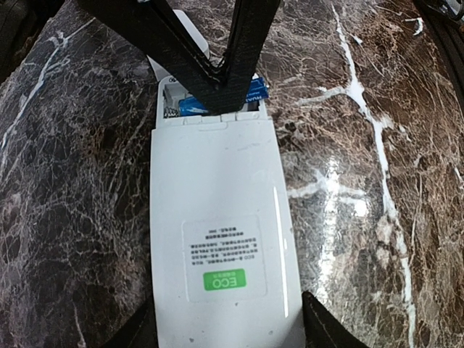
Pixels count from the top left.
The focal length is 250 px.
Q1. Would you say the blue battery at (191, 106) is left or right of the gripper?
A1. I'm going with left.

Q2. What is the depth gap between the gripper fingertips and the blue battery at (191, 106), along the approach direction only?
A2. The blue battery at (191, 106) is 5.2 centimeters ahead.

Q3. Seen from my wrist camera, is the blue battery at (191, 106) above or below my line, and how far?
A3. Approximately 7.0 centimeters up.

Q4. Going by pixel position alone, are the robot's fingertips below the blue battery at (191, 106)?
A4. Yes.

